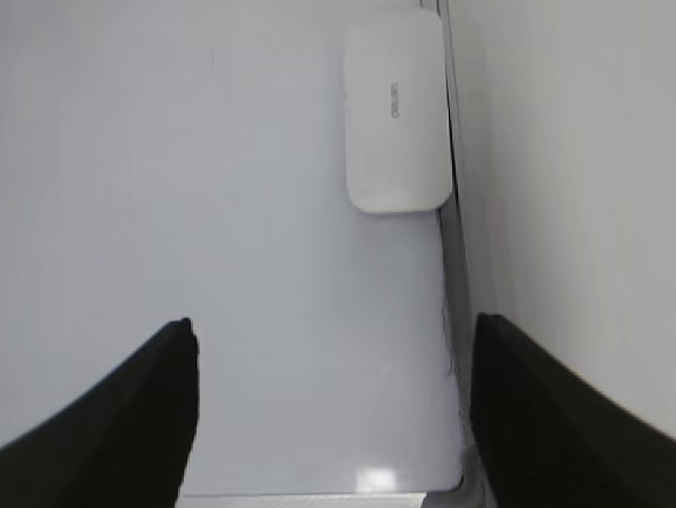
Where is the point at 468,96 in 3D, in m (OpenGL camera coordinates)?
(0.084, 0.102, -0.371)

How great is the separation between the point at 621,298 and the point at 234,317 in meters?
0.229

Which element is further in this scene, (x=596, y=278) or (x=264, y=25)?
(x=264, y=25)

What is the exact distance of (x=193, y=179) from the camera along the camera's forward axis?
386 mm

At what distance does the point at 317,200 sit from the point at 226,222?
61 millimetres

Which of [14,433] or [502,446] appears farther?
[14,433]

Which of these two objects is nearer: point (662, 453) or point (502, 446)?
point (662, 453)

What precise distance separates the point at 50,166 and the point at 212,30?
0.149 m

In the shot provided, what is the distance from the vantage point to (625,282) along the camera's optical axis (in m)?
0.335

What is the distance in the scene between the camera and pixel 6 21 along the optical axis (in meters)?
0.435

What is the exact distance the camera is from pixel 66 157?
40.4 centimetres

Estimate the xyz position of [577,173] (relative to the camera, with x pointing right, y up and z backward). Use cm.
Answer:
(14.5, 4.9, -35.1)

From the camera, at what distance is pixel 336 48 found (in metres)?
0.388

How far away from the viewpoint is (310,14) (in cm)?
39.6

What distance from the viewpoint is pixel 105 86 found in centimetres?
41.0

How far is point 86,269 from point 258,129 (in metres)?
0.147

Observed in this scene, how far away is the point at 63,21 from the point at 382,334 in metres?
0.328

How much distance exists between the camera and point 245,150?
38.5 cm

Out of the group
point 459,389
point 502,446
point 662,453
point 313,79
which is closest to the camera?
point 662,453

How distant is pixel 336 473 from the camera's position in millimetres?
336

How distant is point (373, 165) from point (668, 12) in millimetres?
210

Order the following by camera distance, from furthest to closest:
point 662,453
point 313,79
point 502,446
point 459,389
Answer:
point 313,79 → point 459,389 → point 502,446 → point 662,453

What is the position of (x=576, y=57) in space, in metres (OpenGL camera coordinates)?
(0.151, 0.125, -0.365)
